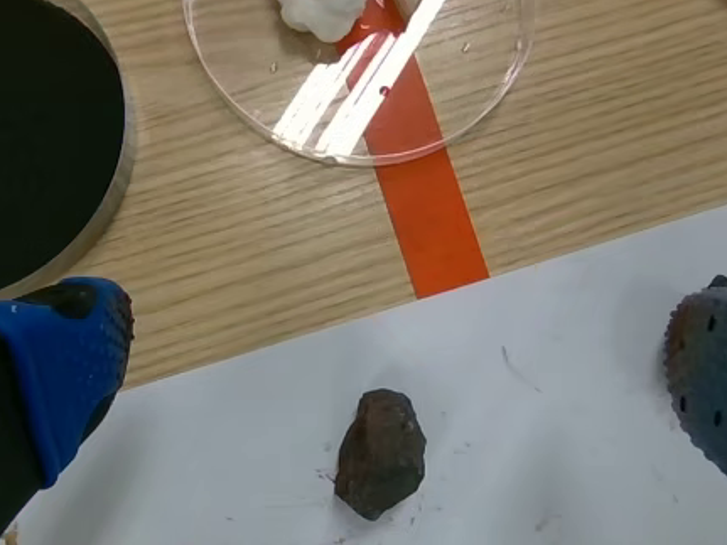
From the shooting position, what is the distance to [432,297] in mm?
171

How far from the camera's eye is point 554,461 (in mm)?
168

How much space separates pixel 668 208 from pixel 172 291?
0.133 m

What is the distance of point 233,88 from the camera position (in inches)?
6.83

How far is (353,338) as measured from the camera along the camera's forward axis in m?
0.167

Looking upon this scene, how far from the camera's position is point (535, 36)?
18.7cm

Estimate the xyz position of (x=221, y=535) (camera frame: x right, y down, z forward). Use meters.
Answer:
(-0.034, 0.064, 0.155)

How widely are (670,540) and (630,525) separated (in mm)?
11

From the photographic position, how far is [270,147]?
172 millimetres

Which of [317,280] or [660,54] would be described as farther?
[660,54]

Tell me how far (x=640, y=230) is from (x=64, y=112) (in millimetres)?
152

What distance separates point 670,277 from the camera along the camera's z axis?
180 millimetres

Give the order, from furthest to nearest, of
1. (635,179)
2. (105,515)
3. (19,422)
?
(635,179) > (105,515) > (19,422)

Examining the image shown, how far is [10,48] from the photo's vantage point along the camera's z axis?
0.165 m

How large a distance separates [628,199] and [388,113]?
68 millimetres

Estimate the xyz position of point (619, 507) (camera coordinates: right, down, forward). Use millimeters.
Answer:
(65, 60, 169)

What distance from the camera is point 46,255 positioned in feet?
0.510

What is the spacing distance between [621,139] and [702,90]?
0.028m

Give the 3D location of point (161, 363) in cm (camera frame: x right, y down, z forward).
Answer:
(-5.0, 2.2, 16.0)

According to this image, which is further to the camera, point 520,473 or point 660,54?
point 660,54

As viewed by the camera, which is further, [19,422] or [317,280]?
[317,280]

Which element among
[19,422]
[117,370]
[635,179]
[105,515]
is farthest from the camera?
[635,179]
